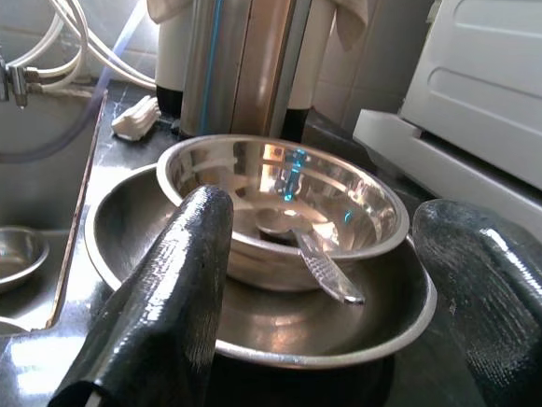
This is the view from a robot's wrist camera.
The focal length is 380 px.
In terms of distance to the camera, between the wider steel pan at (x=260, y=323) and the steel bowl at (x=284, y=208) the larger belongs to the steel bowl.
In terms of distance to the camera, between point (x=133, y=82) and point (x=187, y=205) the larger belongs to point (x=133, y=82).
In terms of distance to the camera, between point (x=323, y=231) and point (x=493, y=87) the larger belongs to point (x=493, y=87).
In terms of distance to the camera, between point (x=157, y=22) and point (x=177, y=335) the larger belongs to point (x=157, y=22).
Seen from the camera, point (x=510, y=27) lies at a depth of forty centimetres.
